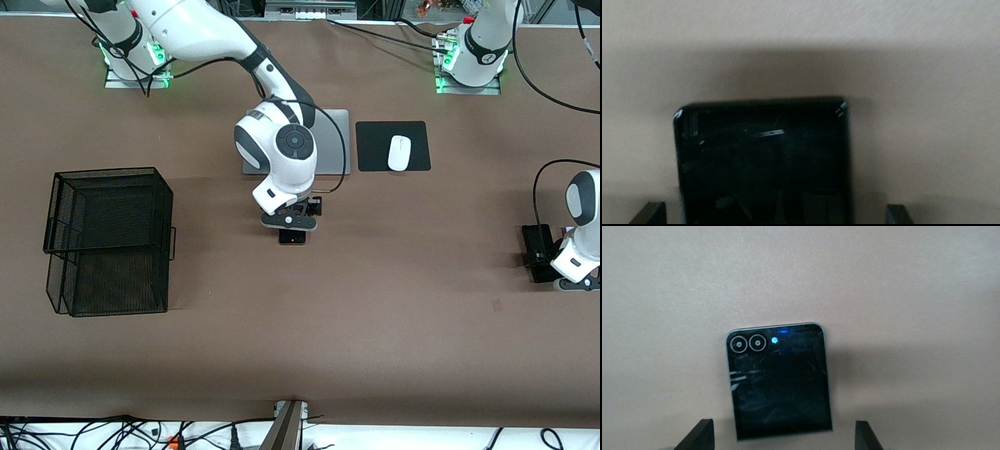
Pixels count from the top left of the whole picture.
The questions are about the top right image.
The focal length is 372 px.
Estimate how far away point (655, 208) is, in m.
0.142
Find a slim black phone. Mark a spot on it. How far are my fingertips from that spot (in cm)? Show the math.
Where the fingertips would meet: at (776, 212), depth: about 16.4 cm
Slim black phone: at (766, 197), depth: about 14.9 cm
Ahead = object depth - fingertip depth = 14.9 - 16.4 = -1.5 cm
Right of the fingertips: about -0.3 cm
Down from the fingertips: about -1.2 cm
Distance = sqrt(ahead^2 + right^2 + down^2) = sqrt((-1.5)^2 + (-0.3)^2 + (-1.2)^2) = 1.9 cm
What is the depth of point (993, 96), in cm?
14.8
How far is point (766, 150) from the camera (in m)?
0.147
